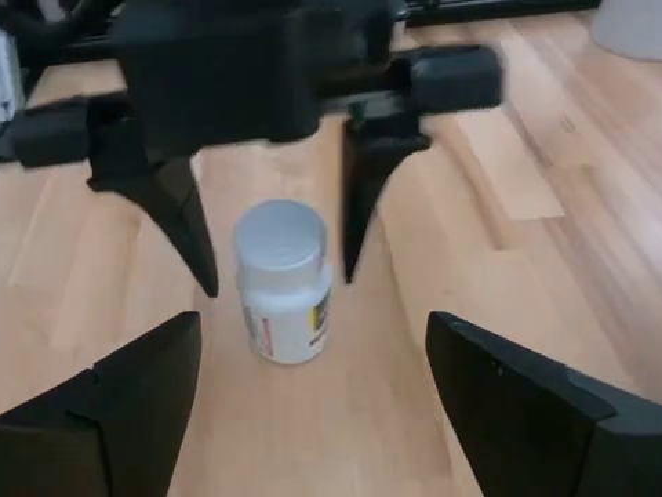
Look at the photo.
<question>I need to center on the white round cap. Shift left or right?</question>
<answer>left</answer>
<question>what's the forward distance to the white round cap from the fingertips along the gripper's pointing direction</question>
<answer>around 10.2 cm</answer>
